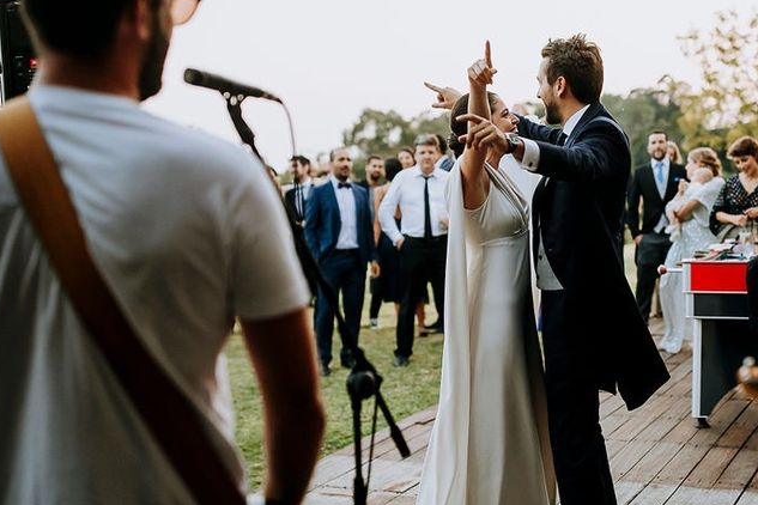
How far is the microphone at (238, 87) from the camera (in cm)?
238.7
